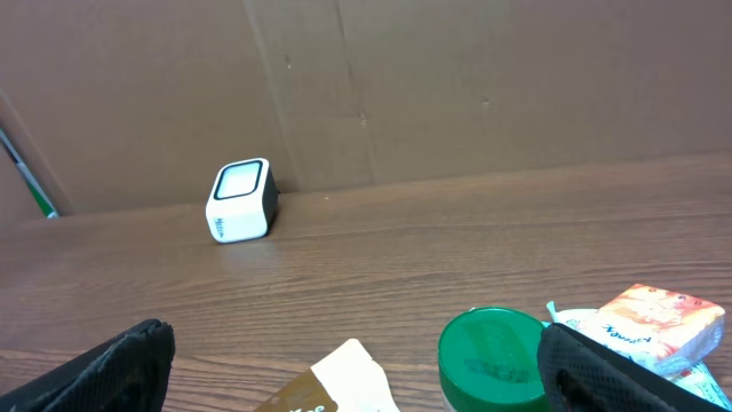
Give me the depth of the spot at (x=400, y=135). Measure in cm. The camera is 60.5cm from the spot at (x=400, y=135).
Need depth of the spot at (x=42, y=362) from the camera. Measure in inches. About 15.9in from the camera.
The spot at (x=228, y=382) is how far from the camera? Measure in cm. I'd estimate 32.5cm.
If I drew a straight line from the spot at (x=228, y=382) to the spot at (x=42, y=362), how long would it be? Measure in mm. They're about 246mm apart.
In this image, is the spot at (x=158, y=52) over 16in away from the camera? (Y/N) Y
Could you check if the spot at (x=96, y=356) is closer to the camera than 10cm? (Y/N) Y
